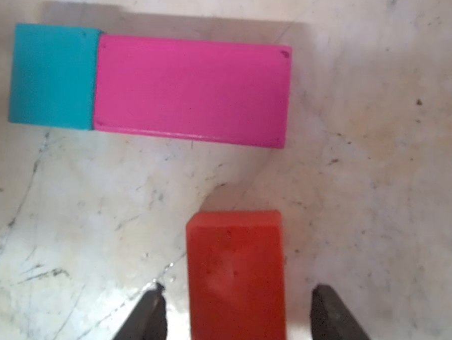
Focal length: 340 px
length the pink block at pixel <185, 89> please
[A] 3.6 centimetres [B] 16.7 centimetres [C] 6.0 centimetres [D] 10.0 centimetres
[C] 6.0 centimetres
